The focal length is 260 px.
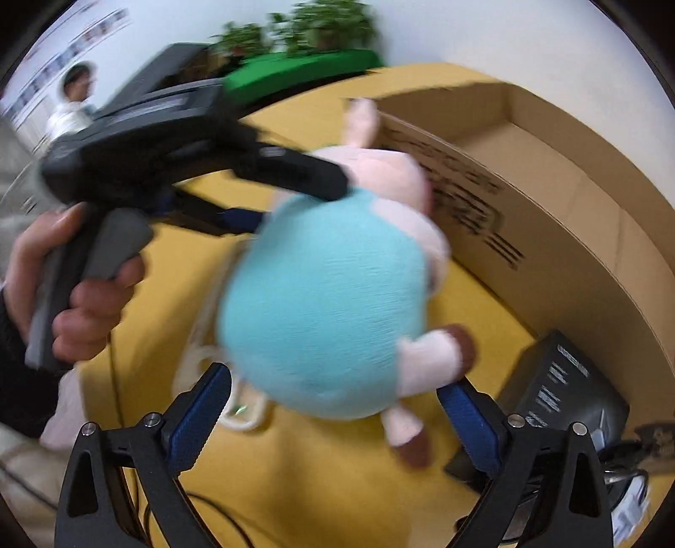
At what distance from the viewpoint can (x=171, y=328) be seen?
21.0 centimetres

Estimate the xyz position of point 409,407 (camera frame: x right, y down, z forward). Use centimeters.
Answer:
(5.0, 7.6, 15.2)

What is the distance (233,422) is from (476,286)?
21.3 cm

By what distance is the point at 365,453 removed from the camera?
141mm

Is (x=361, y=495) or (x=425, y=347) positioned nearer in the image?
(x=425, y=347)

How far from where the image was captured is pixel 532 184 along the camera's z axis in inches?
8.89

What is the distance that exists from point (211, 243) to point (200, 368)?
138 mm

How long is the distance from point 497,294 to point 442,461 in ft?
0.439

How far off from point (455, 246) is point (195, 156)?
0.190 metres

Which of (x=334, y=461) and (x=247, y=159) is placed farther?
(x=334, y=461)

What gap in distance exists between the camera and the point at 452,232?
0.187m

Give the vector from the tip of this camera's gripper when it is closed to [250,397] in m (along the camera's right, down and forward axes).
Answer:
(-0.060, 0.039, 0.039)

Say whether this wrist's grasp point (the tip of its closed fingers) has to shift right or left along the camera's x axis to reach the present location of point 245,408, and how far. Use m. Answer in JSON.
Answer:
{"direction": "left", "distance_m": 0.064}

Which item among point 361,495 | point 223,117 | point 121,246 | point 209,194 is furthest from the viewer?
point 209,194

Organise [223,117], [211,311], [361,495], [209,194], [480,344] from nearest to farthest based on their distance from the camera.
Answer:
[223,117] < [361,495] < [480,344] < [211,311] < [209,194]

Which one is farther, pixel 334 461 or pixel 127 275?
pixel 334 461

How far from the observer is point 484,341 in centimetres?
16.4

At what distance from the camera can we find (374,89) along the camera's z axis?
448mm

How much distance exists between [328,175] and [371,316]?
0.198 feet

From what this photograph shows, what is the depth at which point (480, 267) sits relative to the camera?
0.181 meters

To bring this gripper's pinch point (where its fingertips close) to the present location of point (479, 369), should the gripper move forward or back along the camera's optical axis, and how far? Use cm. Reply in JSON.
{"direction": "forward", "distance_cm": 2.6}

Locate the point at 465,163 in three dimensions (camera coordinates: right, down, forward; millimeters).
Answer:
(83, -81, 134)

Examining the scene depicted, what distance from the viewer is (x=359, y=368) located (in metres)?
0.082

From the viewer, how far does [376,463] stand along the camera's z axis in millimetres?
137

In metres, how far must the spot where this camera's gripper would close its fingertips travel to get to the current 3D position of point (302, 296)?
0.056

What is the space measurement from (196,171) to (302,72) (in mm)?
988

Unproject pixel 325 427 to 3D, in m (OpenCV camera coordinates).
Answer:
(-0.006, 0.089, 0.154)
